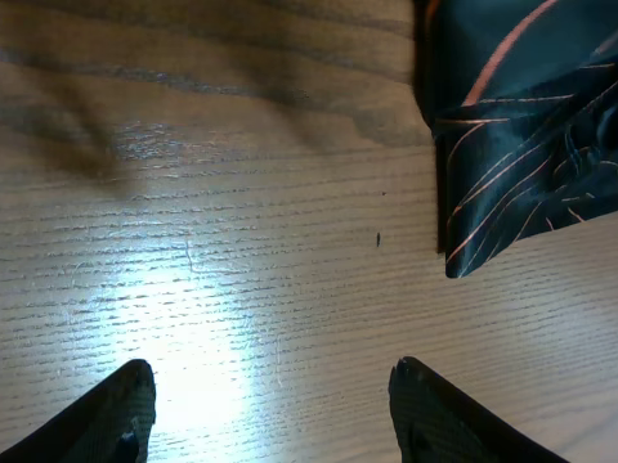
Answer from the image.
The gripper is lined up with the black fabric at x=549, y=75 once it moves 0.101 m right and 0.057 m up.
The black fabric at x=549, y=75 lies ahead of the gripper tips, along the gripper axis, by 0.091 m.
